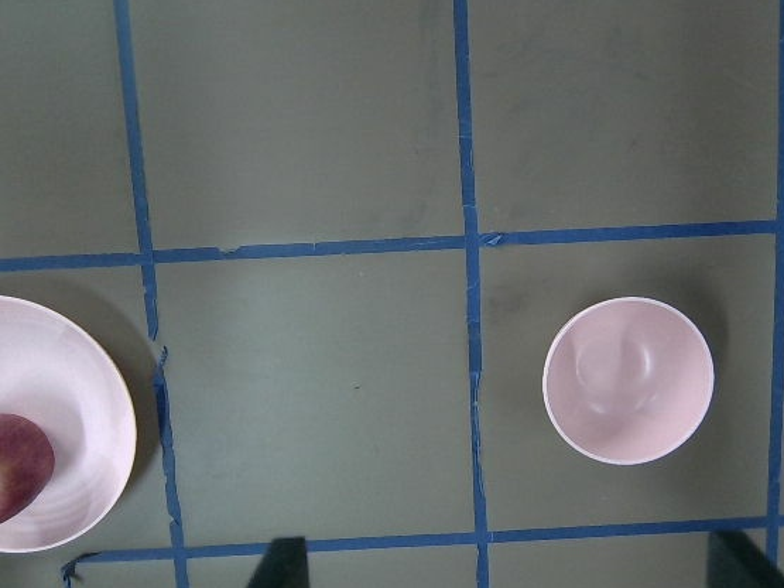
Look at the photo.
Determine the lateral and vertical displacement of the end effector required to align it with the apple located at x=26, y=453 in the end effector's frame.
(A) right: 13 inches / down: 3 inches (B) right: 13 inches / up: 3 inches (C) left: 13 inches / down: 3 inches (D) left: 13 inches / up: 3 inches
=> C
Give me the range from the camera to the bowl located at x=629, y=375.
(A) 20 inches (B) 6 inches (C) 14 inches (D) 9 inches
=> A
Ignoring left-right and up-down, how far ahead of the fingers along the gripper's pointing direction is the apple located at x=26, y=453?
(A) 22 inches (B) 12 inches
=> B
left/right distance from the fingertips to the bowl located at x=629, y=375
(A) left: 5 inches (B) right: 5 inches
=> B
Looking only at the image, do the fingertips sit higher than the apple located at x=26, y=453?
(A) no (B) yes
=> A
